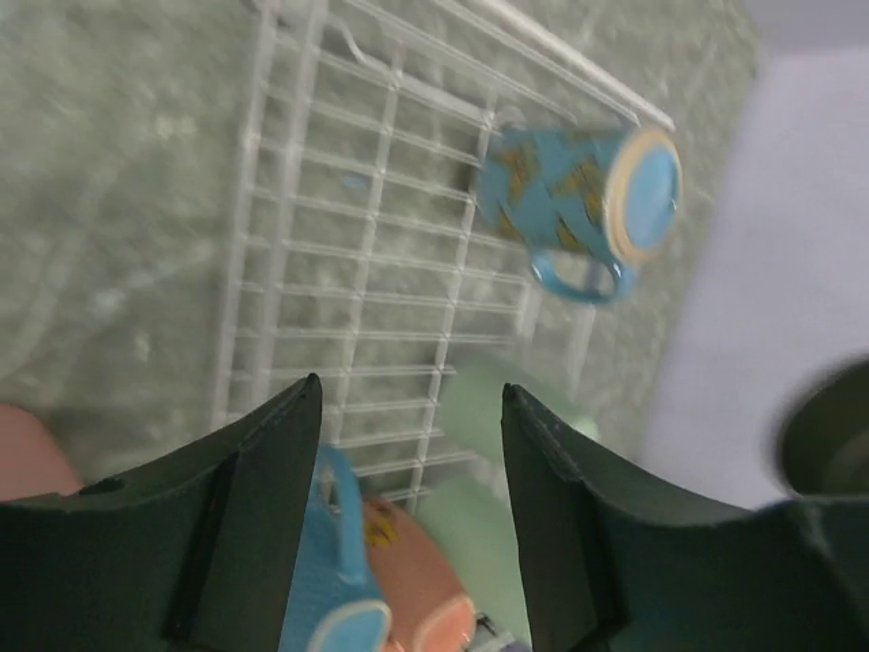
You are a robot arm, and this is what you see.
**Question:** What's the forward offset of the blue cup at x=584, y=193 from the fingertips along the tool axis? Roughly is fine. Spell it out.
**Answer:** one hundred ninety-four millimetres

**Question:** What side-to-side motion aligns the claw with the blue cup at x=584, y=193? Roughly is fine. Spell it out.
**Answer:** right: ninety-seven millimetres

